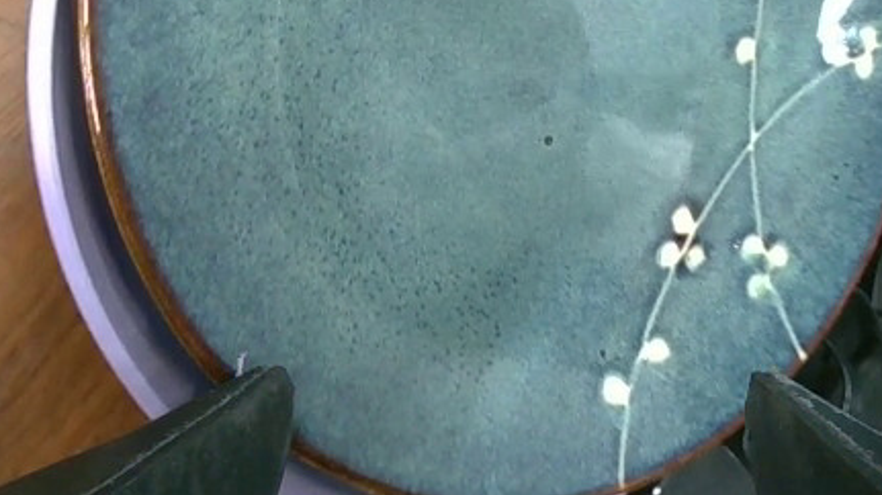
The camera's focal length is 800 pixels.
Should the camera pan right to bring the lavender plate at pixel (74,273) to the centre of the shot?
No
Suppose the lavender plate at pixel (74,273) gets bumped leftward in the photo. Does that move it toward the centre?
No
